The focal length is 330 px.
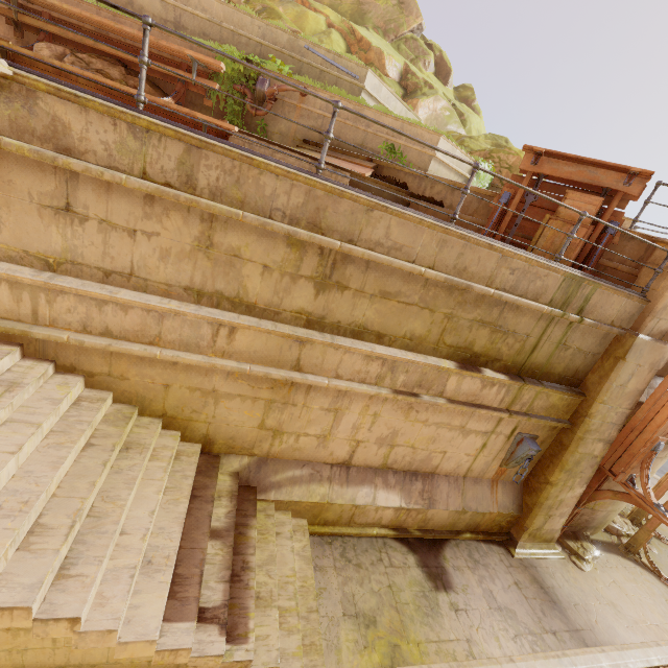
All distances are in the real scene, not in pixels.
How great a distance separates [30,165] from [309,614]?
6.83 m

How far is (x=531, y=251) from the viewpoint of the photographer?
682cm

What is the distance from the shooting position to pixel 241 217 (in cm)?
427

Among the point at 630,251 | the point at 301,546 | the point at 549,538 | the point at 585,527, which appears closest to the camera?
the point at 301,546

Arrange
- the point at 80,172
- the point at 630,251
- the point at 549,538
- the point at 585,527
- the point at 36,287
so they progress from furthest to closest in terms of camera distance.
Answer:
the point at 585,527, the point at 549,538, the point at 630,251, the point at 36,287, the point at 80,172

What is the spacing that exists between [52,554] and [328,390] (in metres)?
3.72

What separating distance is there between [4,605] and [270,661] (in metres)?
2.87

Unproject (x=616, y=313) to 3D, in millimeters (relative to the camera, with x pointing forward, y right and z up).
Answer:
(6336, 5356, 386)

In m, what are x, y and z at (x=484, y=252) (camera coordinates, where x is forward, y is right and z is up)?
(5.27, 2.38, 1.29)

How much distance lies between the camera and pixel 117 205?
4.07 metres

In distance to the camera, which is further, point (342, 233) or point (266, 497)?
point (266, 497)

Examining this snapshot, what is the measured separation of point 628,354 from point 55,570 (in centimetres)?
897

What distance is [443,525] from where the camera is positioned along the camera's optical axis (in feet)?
23.7

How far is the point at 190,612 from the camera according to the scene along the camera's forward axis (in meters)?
3.70

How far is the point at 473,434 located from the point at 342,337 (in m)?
3.59

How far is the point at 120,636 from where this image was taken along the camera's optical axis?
3.21m

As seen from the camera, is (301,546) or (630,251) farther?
(630,251)

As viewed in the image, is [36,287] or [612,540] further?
[612,540]

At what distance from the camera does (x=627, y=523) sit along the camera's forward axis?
953cm

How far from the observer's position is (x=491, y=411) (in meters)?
6.37

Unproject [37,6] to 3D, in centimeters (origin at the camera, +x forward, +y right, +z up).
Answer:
(947, -842, 928)

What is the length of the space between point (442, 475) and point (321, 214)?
5.85 m

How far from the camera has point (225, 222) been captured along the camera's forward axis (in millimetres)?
4387
